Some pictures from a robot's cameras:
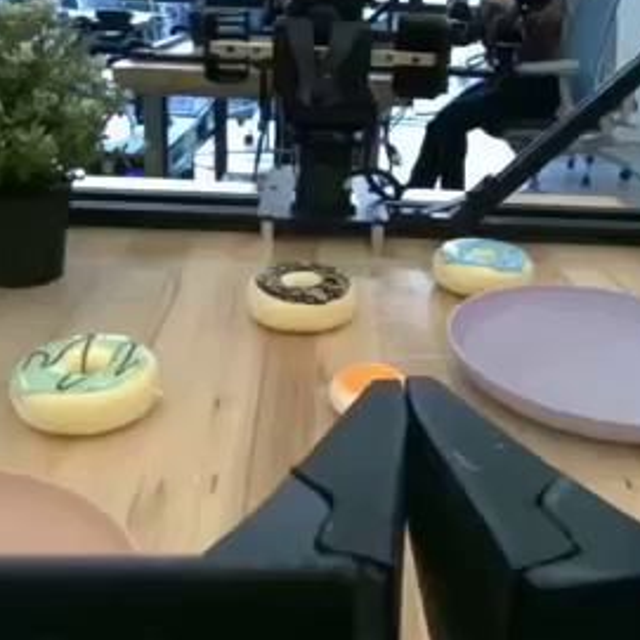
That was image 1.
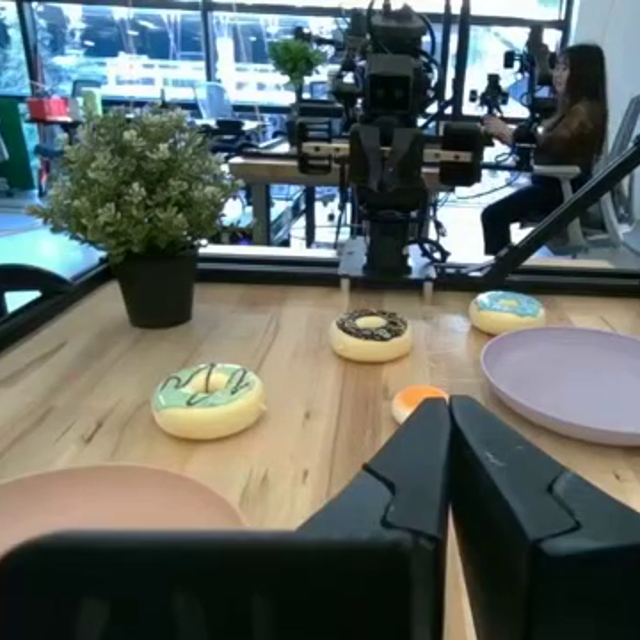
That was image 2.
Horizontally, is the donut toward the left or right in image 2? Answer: left
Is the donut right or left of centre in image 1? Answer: left
